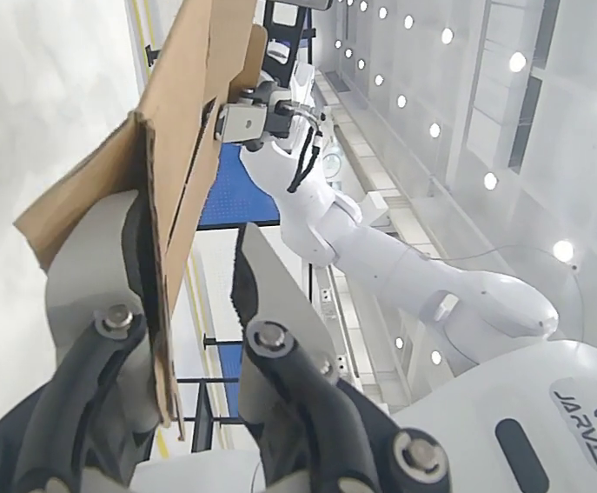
the spot at pixel (176, 476) vs the spot at pixel (383, 334) farther	spot at pixel (383, 334)
depth at the spot at pixel (358, 56) (meters)	7.5
the spot at pixel (262, 93) range from camera (meters)	0.3
depth of the spot at pixel (484, 174) (meters)	5.7
the spot at pixel (365, 174) distance to camera (meters)	7.0
point-to-point distance the spot at pixel (365, 174)–the spot at pixel (358, 56) (meters)	2.2
